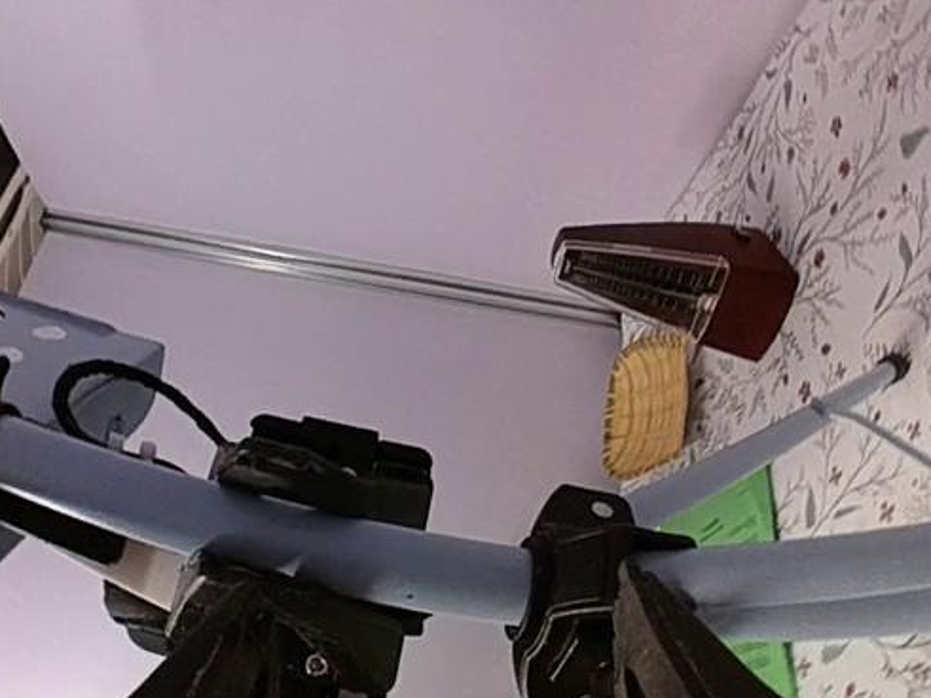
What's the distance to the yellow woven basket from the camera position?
About 747 mm.

